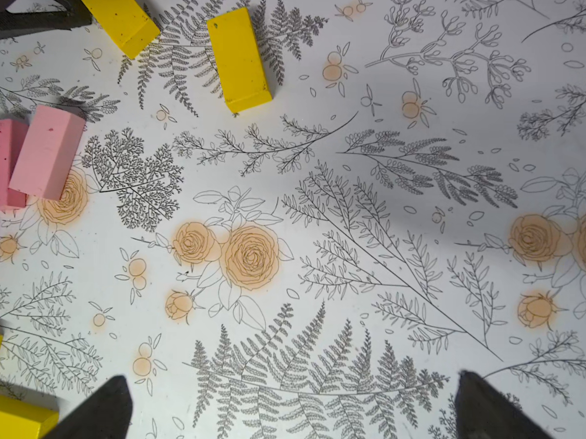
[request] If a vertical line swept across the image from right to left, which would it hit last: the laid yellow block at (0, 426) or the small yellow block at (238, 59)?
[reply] the laid yellow block
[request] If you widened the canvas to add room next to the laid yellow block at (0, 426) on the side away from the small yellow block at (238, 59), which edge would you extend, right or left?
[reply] left
